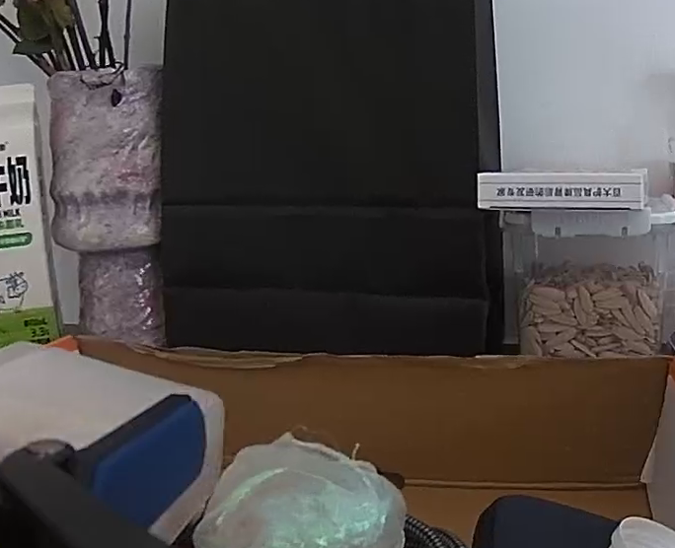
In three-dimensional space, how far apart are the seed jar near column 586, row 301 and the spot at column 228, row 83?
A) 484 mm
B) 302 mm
B
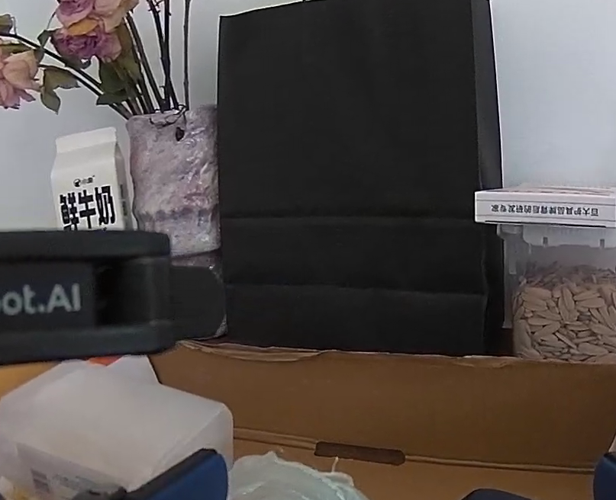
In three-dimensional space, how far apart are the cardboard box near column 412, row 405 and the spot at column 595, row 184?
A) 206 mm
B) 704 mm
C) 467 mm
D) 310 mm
D
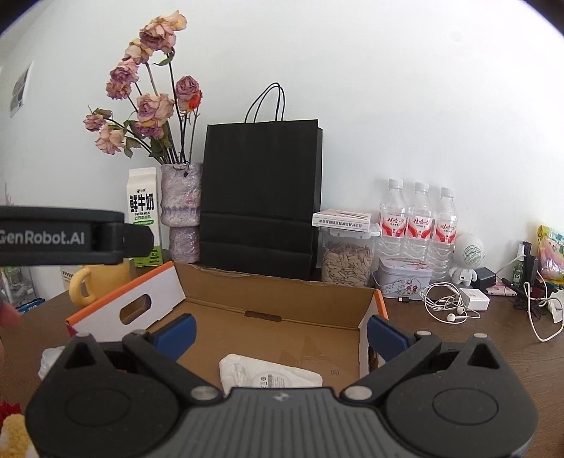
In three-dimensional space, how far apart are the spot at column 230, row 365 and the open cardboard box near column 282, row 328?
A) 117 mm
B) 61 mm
A
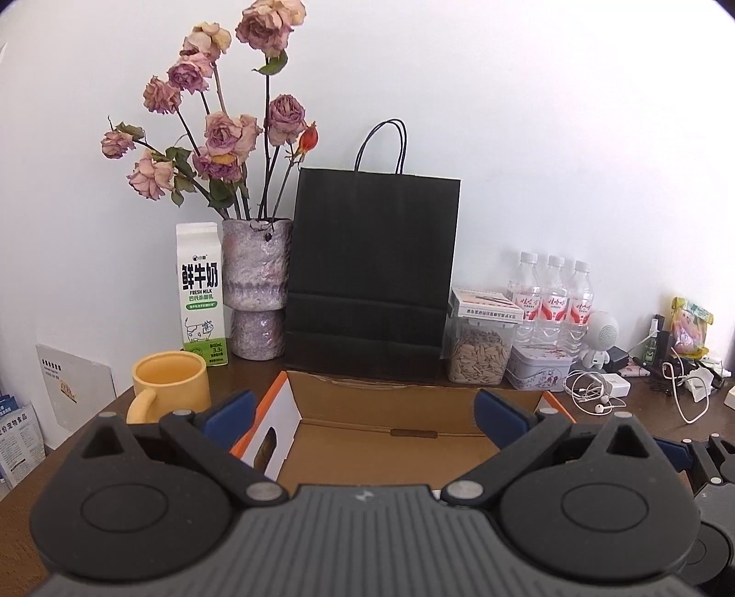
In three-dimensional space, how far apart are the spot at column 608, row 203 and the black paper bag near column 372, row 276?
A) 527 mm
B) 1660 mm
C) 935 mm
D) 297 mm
A
